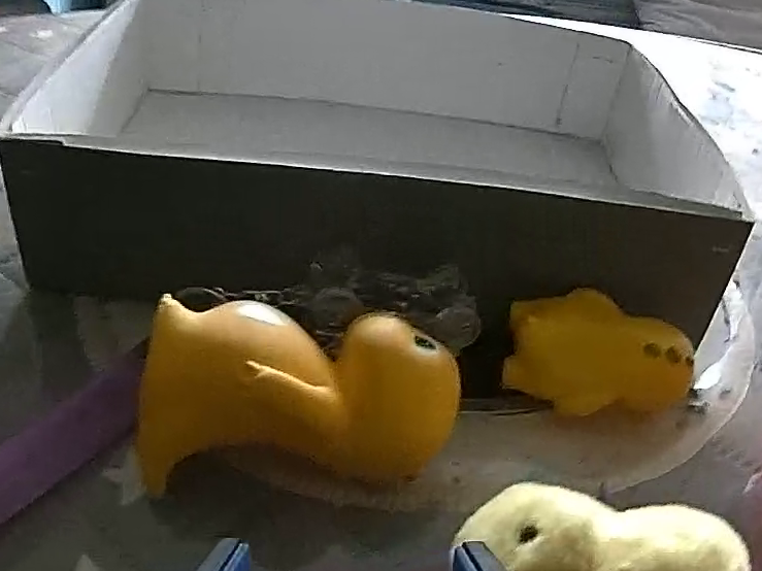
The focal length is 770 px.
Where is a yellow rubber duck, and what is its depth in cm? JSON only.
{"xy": [299, 391], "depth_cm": 20.6}
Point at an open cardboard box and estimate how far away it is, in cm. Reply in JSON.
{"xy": [371, 226], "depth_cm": 26.1}
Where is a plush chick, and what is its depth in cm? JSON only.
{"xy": [619, 556], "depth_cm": 16.5}
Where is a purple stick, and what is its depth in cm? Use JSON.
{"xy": [31, 463], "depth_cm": 21.8}
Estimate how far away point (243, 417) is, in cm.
20.9
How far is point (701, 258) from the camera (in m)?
0.27
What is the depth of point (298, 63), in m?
0.41
